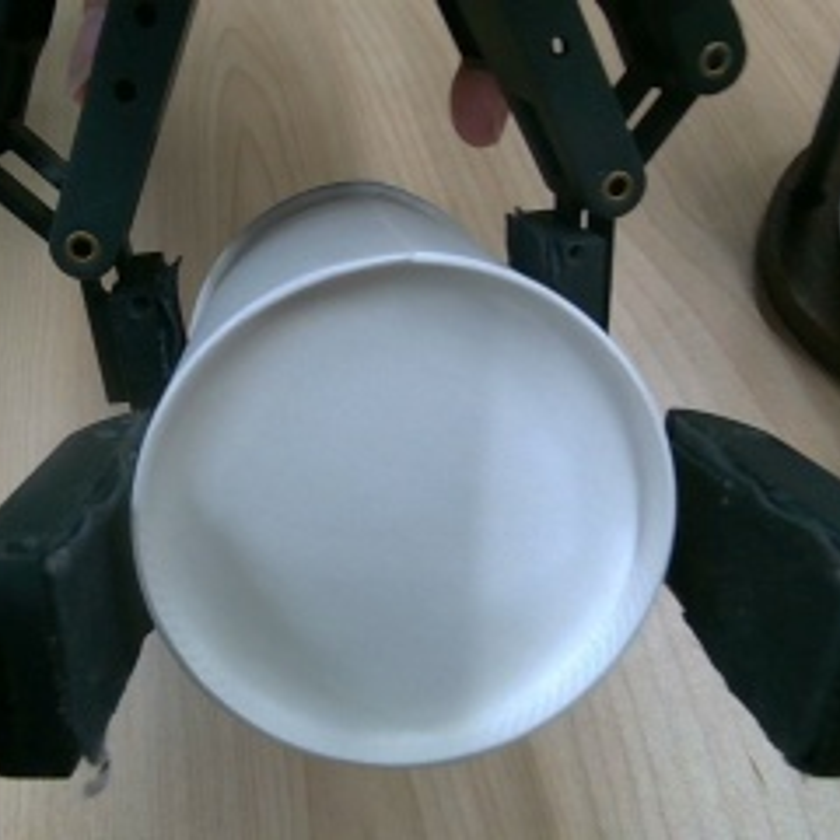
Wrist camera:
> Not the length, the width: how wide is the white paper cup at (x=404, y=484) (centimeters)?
5.3cm
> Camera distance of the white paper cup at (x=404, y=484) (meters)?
0.077m
